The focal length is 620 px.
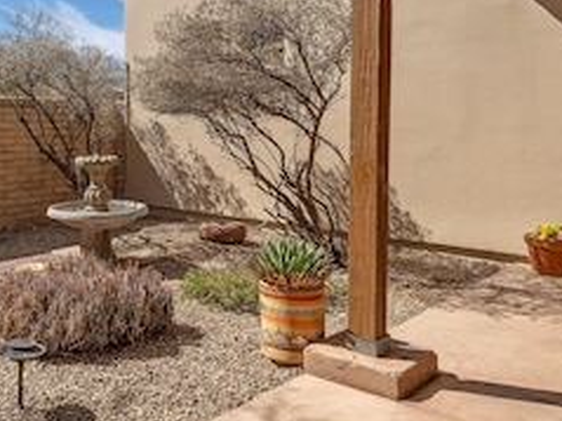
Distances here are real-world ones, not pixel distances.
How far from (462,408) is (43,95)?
606cm

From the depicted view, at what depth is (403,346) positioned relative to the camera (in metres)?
3.68

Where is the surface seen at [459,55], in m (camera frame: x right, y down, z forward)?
(1.66, -1.56, 6.56)

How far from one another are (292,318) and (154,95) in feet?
13.9

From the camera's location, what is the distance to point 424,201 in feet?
22.7

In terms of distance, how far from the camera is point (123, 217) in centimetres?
535

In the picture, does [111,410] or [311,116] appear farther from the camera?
[311,116]

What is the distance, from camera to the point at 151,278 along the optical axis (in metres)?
4.17

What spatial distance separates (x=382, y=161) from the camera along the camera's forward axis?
3346 millimetres

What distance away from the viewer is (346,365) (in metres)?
3.39

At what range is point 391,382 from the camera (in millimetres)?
3282

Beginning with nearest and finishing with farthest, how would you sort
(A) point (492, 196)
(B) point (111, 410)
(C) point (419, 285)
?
(B) point (111, 410), (C) point (419, 285), (A) point (492, 196)

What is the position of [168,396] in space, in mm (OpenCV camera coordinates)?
(-573, 881, 3125)

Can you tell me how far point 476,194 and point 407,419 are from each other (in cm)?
396

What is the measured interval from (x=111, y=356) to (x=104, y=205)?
210 cm

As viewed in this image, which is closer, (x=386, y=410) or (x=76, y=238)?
(x=386, y=410)

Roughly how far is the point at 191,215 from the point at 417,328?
458cm

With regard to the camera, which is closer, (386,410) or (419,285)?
(386,410)

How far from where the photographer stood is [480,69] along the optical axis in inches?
255

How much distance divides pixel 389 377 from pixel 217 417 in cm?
85

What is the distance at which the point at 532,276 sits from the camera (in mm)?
6099

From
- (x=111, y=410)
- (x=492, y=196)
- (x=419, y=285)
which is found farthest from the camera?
(x=492, y=196)

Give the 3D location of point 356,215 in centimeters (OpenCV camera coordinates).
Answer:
(34, 0, 342)
